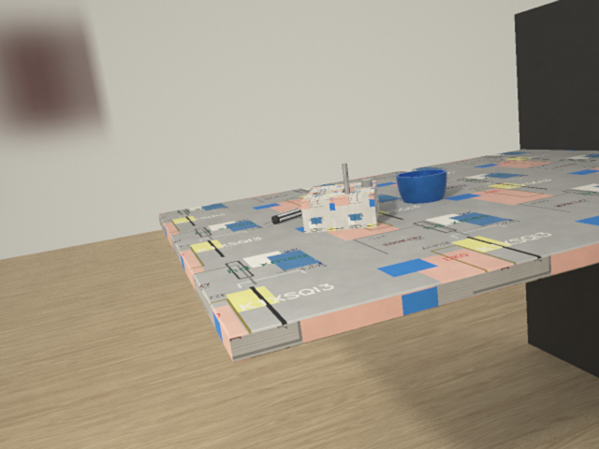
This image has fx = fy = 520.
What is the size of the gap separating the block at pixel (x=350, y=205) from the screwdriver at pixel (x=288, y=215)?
Approximately 31 mm.
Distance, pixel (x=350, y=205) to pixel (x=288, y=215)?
Approximately 191 mm.
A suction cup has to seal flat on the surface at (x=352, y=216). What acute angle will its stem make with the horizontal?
Approximately 0°.
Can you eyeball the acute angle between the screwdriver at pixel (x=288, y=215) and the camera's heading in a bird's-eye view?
Approximately 45°.
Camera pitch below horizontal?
Approximately 12°.
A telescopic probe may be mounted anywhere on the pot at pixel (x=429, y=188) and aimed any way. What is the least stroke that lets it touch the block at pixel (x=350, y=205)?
Approximately 54 mm.
